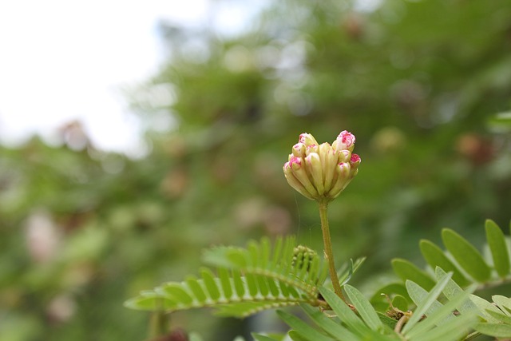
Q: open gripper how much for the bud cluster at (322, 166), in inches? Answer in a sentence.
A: The span of the bud cluster at (322, 166) from edge to edge is 0.6in.
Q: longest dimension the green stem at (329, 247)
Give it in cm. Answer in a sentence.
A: The true length of the green stem at (329, 247), not its pixel size, is 2.2cm.
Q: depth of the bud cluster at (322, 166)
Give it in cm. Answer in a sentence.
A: From the lens, the bud cluster at (322, 166) is about 18.6cm away.
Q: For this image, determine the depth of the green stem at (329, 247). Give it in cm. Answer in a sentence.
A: Seen from the camera, the green stem at (329, 247) lies at a depth of 18.0cm.
